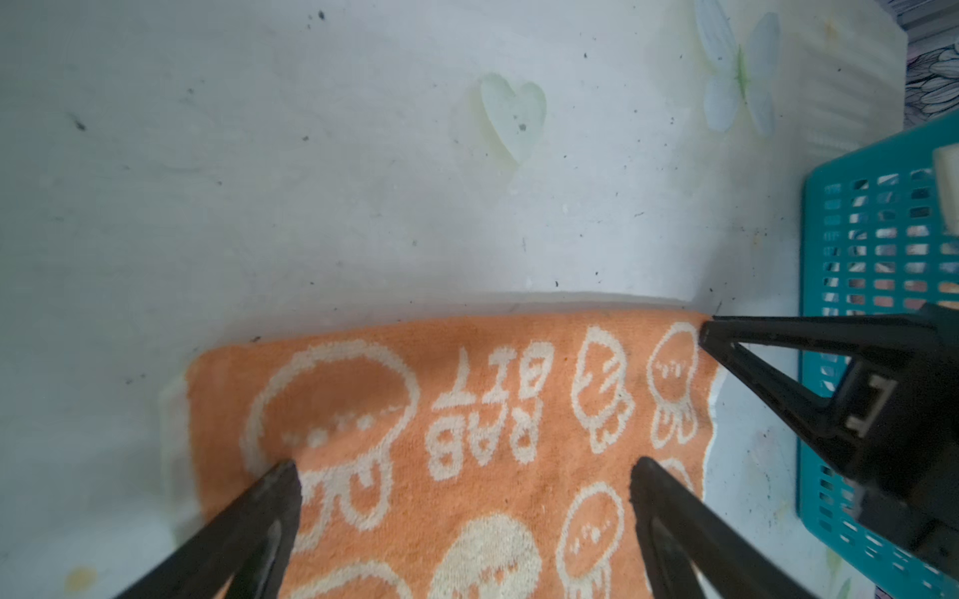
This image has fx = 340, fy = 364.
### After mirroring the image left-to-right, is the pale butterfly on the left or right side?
left

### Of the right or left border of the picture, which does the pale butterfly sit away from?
left

